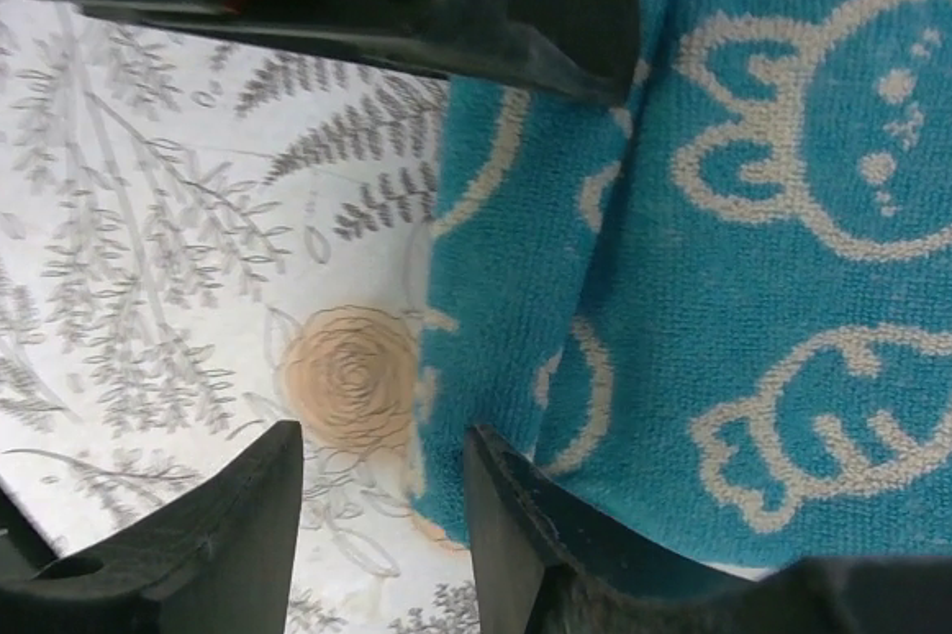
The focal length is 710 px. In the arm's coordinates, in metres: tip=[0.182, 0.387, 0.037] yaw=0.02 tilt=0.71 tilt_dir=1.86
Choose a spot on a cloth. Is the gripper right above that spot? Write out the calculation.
Cloth: pixel (752, 303)
Going straight down, the gripper lands at: (413, 395)
Error right in the picture ≈ 0.075 m
Error up in the picture ≈ 0.029 m
Picture right, in the arm's axes = (cos(yaw), sin(yaw)) = (cos(0.02), sin(0.02)) = (1.000, 0.020)
Picture up, in the arm's axes = (-sin(yaw), cos(yaw)) = (-0.020, 1.000)
Move = error right × picture right + error up × picture up = 0.075 × (1.000, 0.020) + 0.029 × (-0.020, 1.000) = (0.074, 0.031) m
Target = tip + move = (0.182, 0.387) + (0.074, 0.031) = (0.256, 0.418) m
Distance to move = √(0.074² + 0.031²) = 0.080 m
Lined up (within 0.02 m)? 0.080 ≥ 0.02, so no
